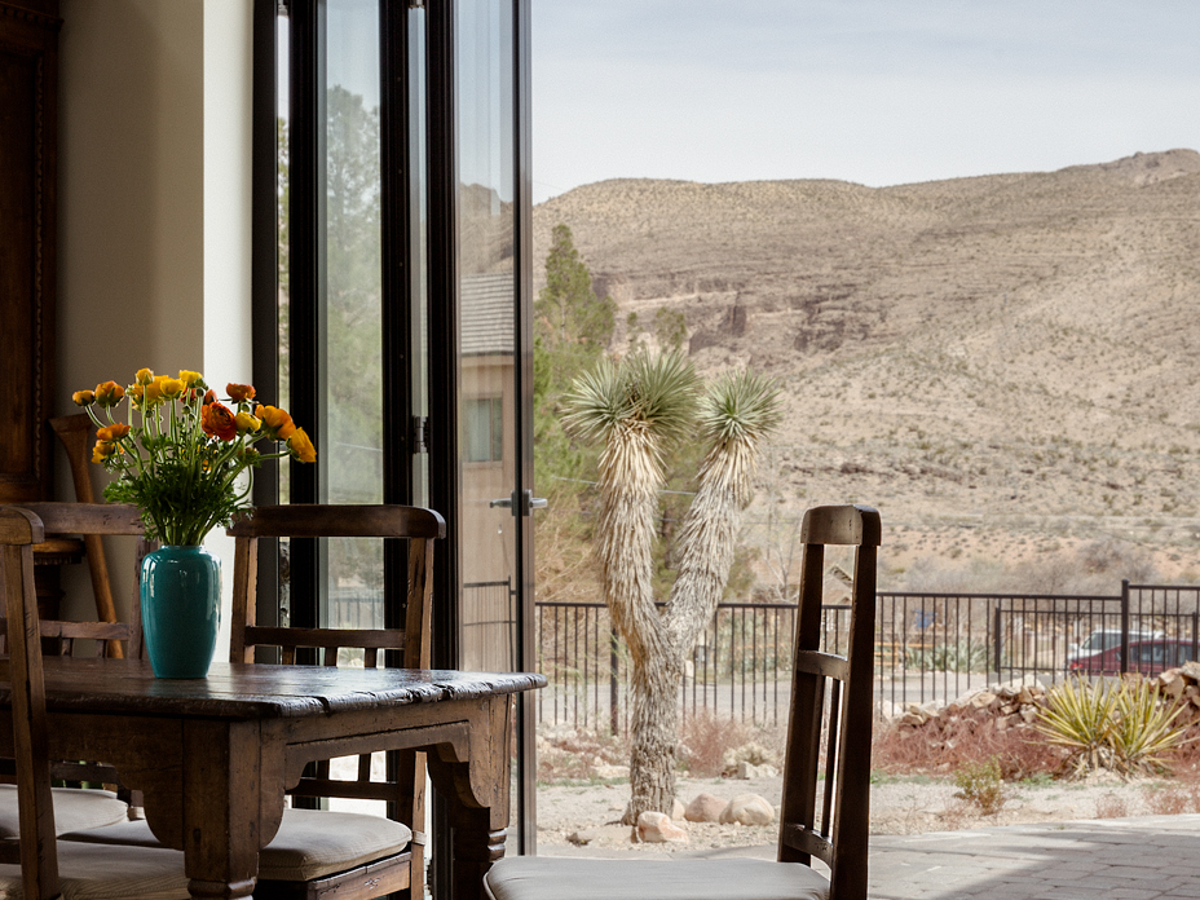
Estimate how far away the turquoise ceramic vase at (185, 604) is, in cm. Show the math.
Edge pixels: (180, 545), (180, 678)
Actual size: about 19.9 cm
Size in pixels = 678 - 545 = 133 px
Focal length: about 2020 px
Depth = focal length * actual size / size in pixels = 2020 * 19.9 / 133 = 302.2 cm
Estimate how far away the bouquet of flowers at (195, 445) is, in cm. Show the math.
Edge pixels: (93, 453), (316, 454)
Actual size: about 33.5 cm
Size in pixels = sqrt((316 - 93)^2 + (454 - 453)^2) = 223 px
Depth = focal length * actual size / size in pixels = 2020 * 33.5 / 223 = 303.5 cm
